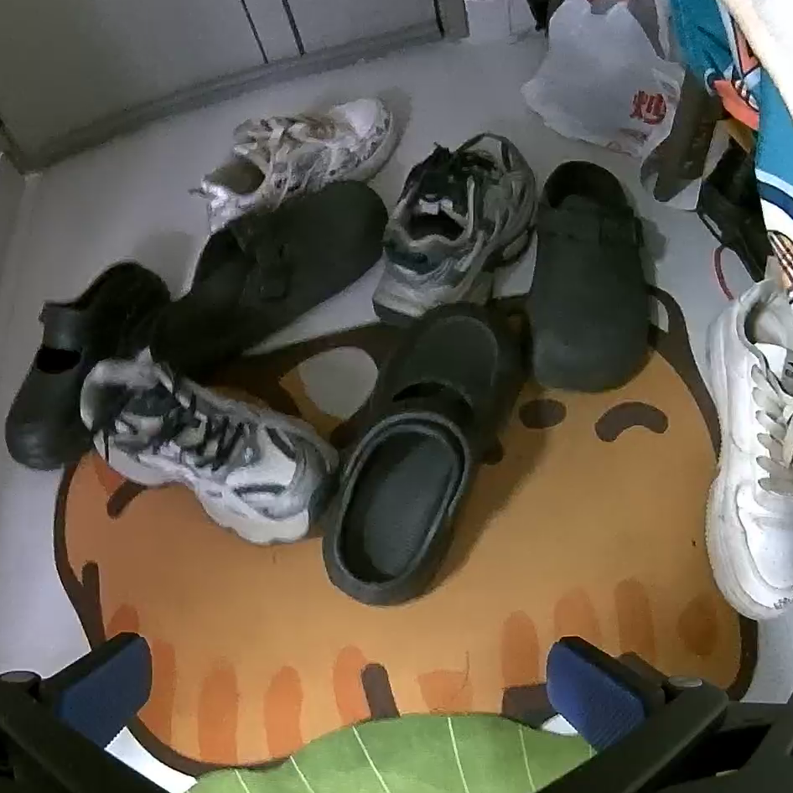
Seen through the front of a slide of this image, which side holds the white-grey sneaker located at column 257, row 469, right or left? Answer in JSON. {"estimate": "left"}
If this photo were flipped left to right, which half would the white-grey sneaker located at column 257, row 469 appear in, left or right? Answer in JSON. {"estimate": "right"}
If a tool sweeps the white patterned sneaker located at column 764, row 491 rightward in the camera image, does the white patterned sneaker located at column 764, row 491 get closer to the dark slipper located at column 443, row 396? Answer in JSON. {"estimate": "no"}
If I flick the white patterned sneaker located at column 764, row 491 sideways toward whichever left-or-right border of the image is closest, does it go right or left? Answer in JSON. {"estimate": "right"}
